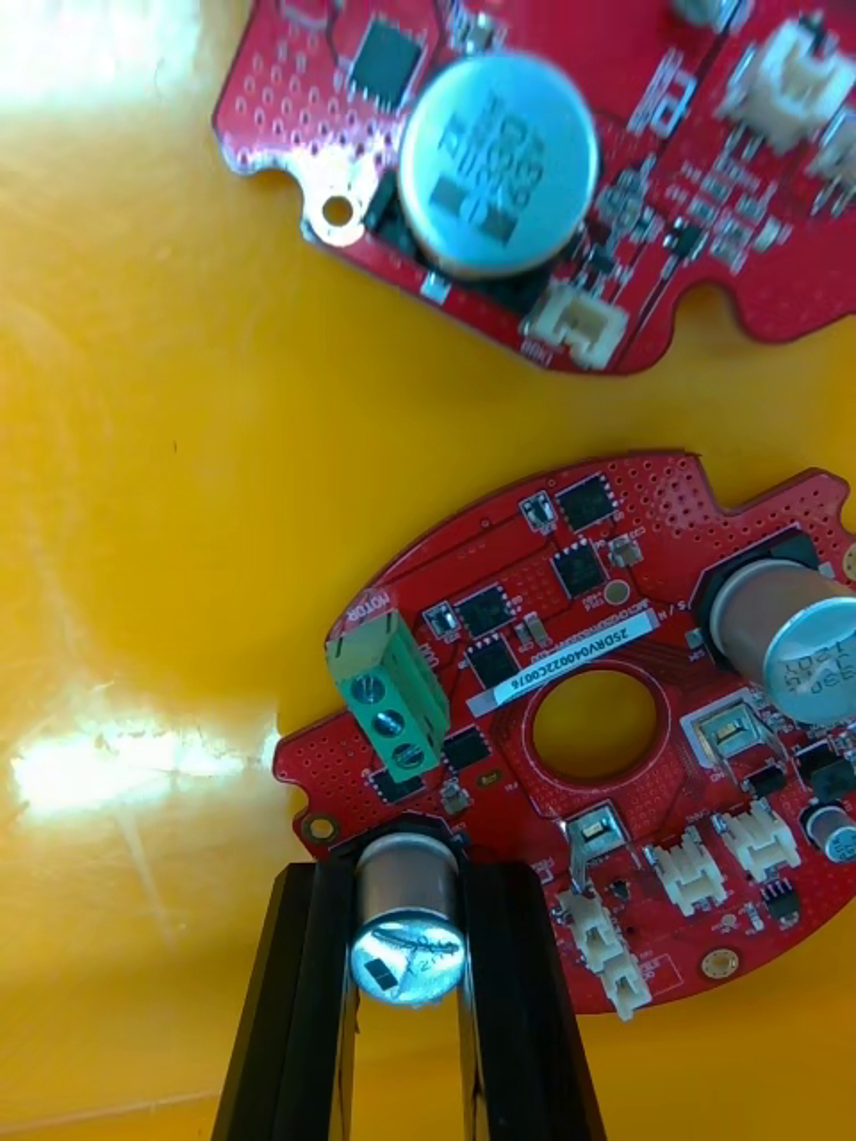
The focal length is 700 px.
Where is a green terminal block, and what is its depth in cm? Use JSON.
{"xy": [391, 687], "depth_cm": 8.6}
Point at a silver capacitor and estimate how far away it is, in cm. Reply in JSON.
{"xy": [411, 919], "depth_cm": 9.0}
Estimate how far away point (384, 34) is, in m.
0.065
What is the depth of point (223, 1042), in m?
0.129
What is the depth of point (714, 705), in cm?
10.1
